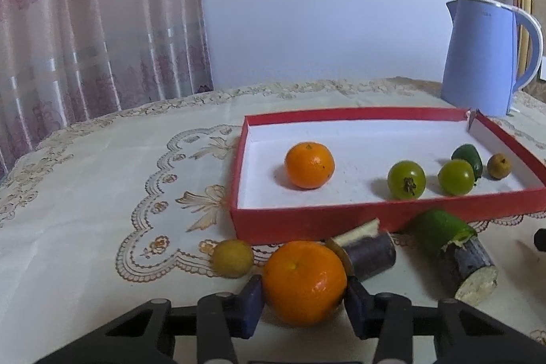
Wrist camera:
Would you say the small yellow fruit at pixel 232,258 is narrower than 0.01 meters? no
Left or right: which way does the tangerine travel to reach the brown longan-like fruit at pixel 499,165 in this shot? right
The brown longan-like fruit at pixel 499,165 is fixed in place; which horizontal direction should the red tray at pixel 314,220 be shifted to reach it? right
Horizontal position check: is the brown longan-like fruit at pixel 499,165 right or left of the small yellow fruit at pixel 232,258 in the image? right
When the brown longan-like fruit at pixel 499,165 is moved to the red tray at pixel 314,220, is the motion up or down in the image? down
